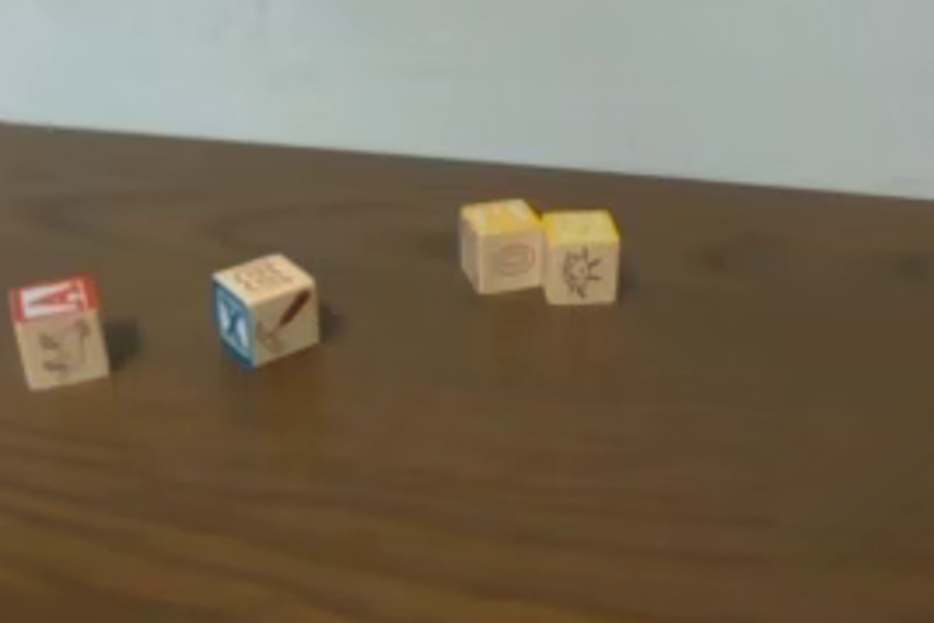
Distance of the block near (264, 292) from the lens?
43.2 centimetres.

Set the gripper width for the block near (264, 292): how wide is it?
4.0 centimetres.

